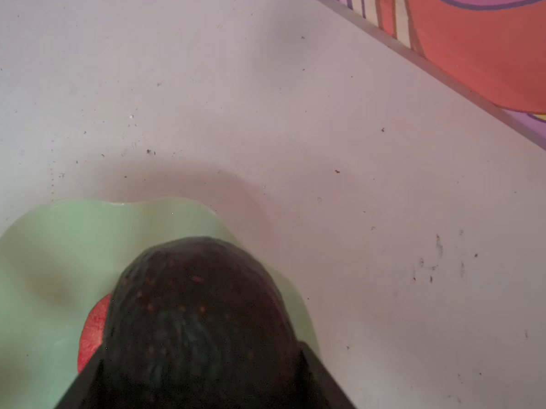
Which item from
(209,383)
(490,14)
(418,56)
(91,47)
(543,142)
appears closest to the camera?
(209,383)

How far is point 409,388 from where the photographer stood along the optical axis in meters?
0.268

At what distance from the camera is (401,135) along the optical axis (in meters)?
0.316

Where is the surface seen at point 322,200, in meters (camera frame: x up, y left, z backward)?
(0.004, -0.037, -0.270)

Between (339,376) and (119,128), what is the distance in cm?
23.7

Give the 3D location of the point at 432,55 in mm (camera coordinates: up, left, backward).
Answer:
(150, -164, -363)

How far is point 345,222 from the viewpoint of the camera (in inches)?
10.79

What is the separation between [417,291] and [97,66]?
1.019 ft

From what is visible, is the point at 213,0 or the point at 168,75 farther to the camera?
the point at 213,0

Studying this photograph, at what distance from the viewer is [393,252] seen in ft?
0.939

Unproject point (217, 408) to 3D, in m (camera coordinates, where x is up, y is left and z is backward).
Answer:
(-0.040, 0.012, -0.066)

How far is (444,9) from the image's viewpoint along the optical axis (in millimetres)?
324

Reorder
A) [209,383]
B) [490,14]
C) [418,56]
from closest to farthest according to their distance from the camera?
1. [209,383]
2. [490,14]
3. [418,56]

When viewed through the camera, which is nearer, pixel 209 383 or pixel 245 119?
pixel 209 383

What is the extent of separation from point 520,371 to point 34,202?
40.1 cm

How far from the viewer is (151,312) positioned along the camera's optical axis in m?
0.069

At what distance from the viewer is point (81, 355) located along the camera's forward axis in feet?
0.511

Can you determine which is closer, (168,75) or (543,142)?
(168,75)

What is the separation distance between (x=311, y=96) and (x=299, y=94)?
0.012 metres

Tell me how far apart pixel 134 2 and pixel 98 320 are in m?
0.240

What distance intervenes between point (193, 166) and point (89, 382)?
0.176 m

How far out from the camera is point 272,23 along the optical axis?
0.940ft

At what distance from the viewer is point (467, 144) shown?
1.126 ft
